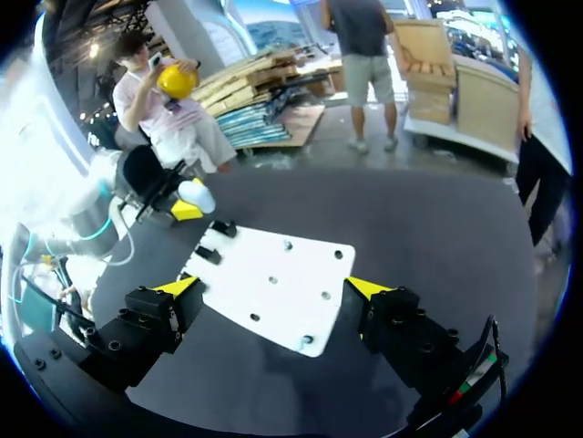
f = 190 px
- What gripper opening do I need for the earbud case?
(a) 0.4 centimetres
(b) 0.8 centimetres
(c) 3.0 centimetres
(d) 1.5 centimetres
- c
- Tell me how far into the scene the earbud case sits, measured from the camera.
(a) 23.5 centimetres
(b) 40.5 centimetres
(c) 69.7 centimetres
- a
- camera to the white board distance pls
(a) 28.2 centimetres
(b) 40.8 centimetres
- a
